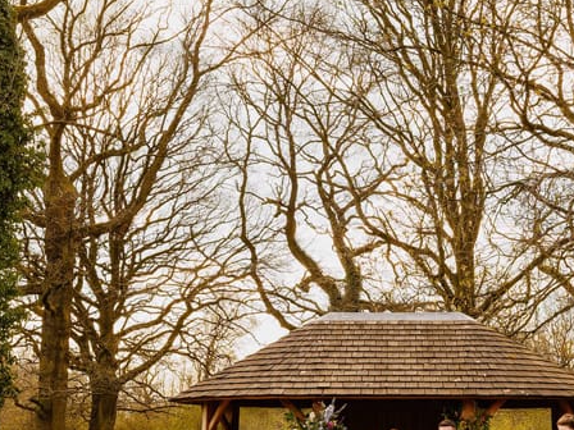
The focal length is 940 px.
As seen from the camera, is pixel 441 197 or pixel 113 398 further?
pixel 113 398

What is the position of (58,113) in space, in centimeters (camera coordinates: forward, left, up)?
(2413, 563, 254)

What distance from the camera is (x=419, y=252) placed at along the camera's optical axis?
68.4 feet

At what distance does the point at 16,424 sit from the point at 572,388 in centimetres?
2511

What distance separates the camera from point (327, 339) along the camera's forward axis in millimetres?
14504

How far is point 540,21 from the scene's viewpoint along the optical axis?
1416 centimetres

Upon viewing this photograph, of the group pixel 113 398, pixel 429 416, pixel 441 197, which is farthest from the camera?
pixel 113 398

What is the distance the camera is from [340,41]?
22.4m

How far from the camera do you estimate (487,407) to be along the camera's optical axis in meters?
13.2

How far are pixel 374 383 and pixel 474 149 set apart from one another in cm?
687

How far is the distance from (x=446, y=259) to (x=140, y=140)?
9.20 m

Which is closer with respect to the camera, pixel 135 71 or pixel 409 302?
pixel 409 302

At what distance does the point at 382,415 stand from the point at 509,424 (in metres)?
10.3

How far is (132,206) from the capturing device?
24334mm

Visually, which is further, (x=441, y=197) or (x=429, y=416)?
(x=441, y=197)

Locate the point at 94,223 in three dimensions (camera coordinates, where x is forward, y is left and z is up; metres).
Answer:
(24.09, 4.74, -0.20)

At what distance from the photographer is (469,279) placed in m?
18.9

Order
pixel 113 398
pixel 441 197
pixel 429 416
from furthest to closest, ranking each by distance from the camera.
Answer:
1. pixel 113 398
2. pixel 441 197
3. pixel 429 416

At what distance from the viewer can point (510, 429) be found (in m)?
23.6

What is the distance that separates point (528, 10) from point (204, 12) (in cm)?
1180

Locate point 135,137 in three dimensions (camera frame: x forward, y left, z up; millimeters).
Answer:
(25040, 3903, 2025)

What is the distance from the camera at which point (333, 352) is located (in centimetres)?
1401

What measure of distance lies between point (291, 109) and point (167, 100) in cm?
349
